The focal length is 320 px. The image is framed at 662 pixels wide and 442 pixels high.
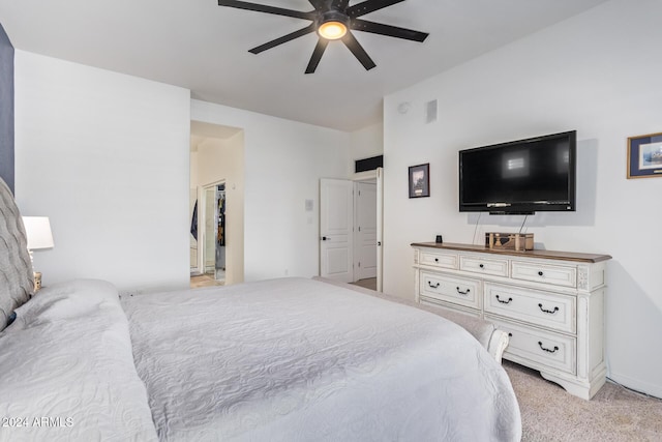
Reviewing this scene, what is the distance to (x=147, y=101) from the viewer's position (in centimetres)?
378

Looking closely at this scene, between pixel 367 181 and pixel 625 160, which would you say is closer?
pixel 625 160

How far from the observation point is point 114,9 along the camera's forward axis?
2.49m

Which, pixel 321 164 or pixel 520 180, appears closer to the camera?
pixel 520 180

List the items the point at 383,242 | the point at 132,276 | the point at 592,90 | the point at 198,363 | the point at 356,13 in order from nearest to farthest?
the point at 198,363 → the point at 356,13 → the point at 592,90 → the point at 132,276 → the point at 383,242

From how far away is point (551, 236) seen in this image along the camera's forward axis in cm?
274

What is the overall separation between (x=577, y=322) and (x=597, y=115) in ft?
5.31

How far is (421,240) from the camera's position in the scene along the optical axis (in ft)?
12.6

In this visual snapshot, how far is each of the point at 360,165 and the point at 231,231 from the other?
2.59 metres

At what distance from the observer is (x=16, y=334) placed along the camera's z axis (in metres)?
1.01

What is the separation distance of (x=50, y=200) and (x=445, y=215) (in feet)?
13.9

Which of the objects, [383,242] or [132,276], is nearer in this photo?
[132,276]

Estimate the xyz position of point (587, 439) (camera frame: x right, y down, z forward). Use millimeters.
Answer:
(1461, 1246, 1799)

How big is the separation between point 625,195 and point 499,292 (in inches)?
45.4

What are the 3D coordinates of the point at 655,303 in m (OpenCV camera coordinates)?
(2.30, 0.59, 2.24)

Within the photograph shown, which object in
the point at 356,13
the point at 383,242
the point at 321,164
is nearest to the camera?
the point at 356,13

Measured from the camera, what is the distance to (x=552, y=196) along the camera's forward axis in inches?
100

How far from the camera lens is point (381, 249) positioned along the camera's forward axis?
4.43 metres

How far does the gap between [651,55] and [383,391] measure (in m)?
3.00

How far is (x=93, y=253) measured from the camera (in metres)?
3.47

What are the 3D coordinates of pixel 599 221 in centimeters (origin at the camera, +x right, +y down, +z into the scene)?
(211, 0, 247)

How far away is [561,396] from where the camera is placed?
221 cm

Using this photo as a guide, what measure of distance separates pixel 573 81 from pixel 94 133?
4719 mm
